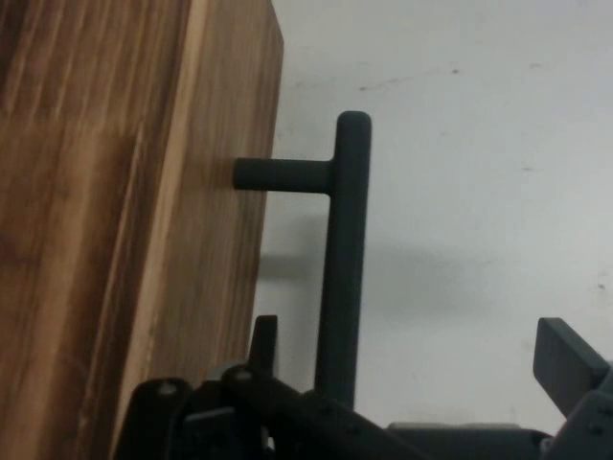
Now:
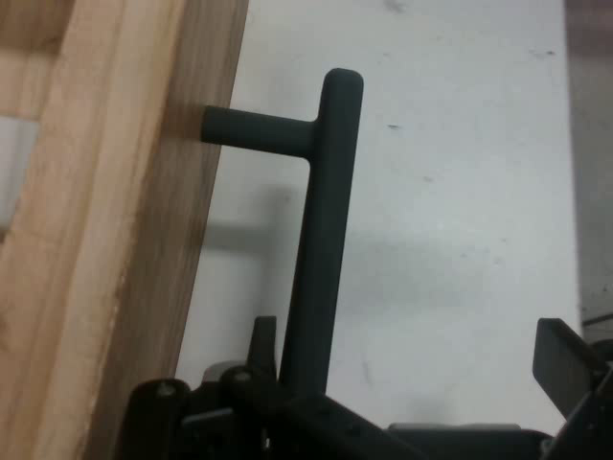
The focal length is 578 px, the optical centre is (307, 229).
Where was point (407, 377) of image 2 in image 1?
out of view
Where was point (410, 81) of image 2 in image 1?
out of view
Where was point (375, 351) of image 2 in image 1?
out of view
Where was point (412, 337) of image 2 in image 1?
out of view
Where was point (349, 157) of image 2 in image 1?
moved
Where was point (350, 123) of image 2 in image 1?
moved
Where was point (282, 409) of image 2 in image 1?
on the gripper
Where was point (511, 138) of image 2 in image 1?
out of view
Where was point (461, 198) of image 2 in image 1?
out of view
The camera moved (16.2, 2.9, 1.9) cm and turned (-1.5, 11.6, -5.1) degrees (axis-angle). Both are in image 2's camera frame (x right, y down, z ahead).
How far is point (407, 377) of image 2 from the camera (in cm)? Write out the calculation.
In image 1: out of view, so can't triangulate
Estimated depth: about 26.0 cm
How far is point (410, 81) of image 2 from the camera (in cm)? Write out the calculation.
In image 1: out of view, so can't triangulate
Estimated depth: about 30.3 cm
